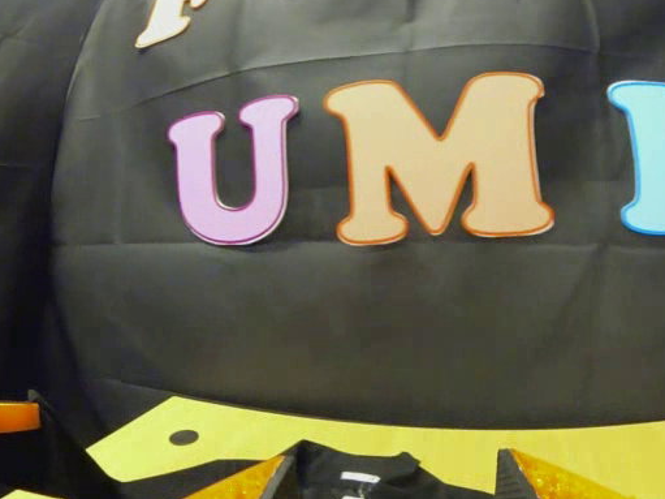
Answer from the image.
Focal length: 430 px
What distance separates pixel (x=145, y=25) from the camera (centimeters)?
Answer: In camera coordinates, pixel (x=145, y=25) has a depth of 88.5 cm.
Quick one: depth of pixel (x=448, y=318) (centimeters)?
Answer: The estimated depth of pixel (x=448, y=318) from the camera is 66.6 cm.
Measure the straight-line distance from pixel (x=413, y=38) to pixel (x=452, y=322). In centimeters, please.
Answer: Pixel (x=413, y=38) and pixel (x=452, y=322) are 56.6 cm apart.
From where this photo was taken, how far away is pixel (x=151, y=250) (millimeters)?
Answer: Relative to the camera, pixel (x=151, y=250) sits at a depth of 872 mm.
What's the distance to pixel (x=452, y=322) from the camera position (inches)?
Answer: Pixel (x=452, y=322) is at a depth of 26.1 in.
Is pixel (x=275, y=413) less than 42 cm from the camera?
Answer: no
